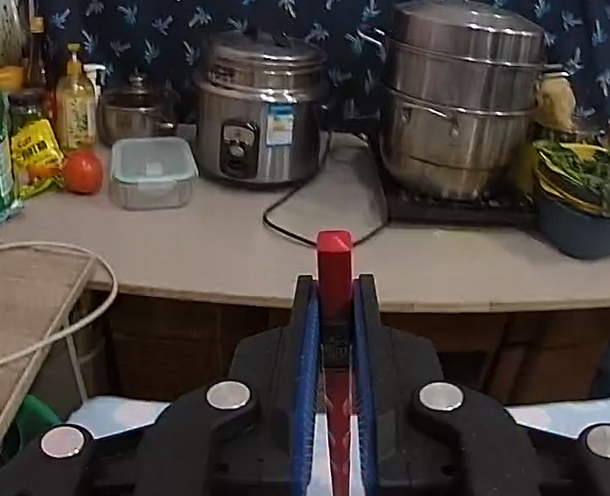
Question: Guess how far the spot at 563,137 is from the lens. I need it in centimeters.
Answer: Maybe 97.4cm.

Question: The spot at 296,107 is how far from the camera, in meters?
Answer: Depth: 0.935m.

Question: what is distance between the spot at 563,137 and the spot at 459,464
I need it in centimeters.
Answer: The distance is about 105.8cm.

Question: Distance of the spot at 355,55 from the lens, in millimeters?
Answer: Looks like 1158mm.

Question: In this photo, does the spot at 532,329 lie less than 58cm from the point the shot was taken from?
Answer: no

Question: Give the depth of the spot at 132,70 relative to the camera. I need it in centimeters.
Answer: The spot at 132,70 sits about 119.4cm away.

